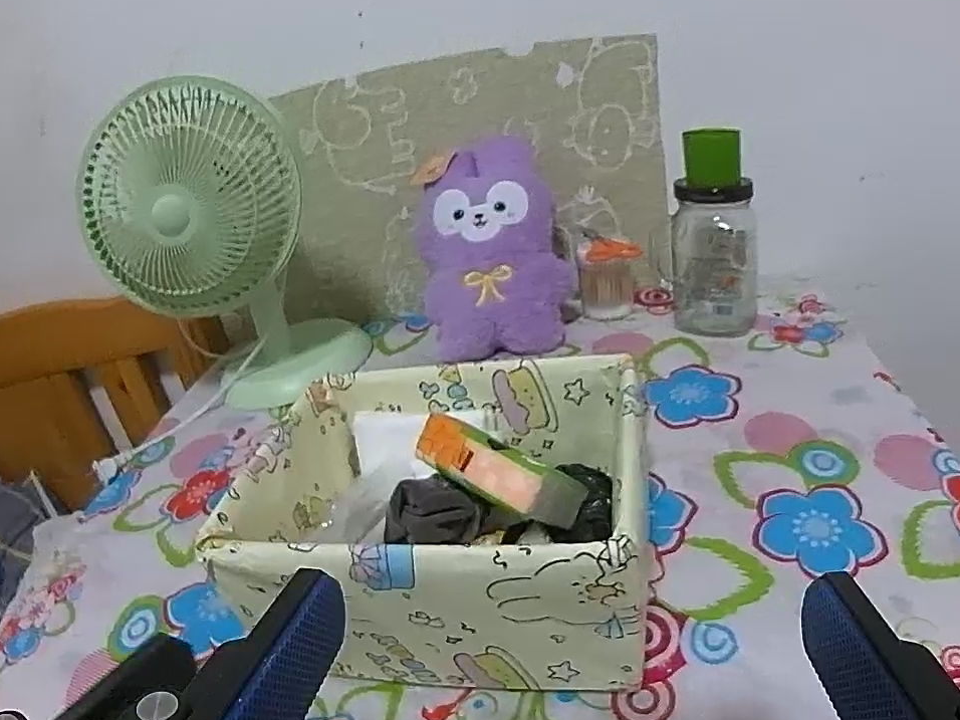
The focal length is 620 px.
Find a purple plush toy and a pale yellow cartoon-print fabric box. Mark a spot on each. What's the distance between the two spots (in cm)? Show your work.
Purple plush toy: pixel (484, 234), depth ≈ 55.3 cm
Pale yellow cartoon-print fabric box: pixel (434, 615), depth ≈ 23.8 cm
Difference in the image plane ≈ 24.5 cm
Depth difference = 55.3 - 23.8 = 31.5 cm
Distance = sqrt(difference in the image plane^2 + depth difference^2) = sqrt(24.5^2 + 31.5^2) = 39.9 cm
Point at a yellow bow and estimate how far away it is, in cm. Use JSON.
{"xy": [484, 283], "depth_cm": 55.2}
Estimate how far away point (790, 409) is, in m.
0.454
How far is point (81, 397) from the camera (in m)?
0.737
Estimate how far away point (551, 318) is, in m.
0.574
